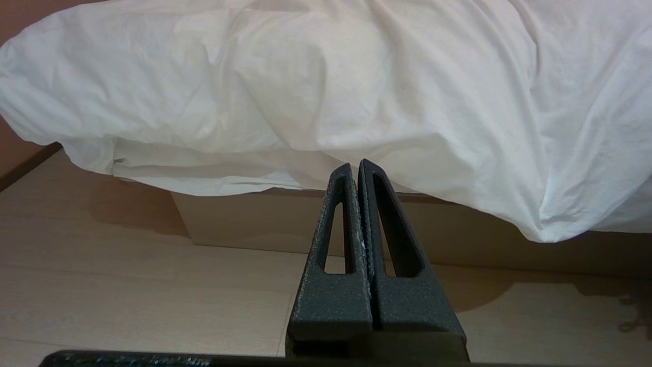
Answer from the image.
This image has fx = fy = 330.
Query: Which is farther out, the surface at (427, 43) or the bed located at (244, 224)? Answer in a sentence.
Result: Of the two, the surface at (427, 43) and the bed located at (244, 224), the farther is the bed located at (244, 224).
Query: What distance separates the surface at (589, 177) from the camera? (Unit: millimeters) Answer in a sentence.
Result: The surface at (589, 177) is at a depth of 448 millimeters.
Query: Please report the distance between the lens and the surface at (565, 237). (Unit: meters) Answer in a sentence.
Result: Looking through the camera, the surface at (565, 237) is about 0.444 meters away.
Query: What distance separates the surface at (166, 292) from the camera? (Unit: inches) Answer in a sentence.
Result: In camera coordinates, the surface at (166, 292) has a depth of 34.3 inches.
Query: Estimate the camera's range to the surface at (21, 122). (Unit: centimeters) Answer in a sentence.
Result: The surface at (21, 122) lies at roughly 60.2 centimeters from the camera.
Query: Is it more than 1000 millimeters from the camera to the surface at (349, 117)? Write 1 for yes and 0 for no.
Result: 0
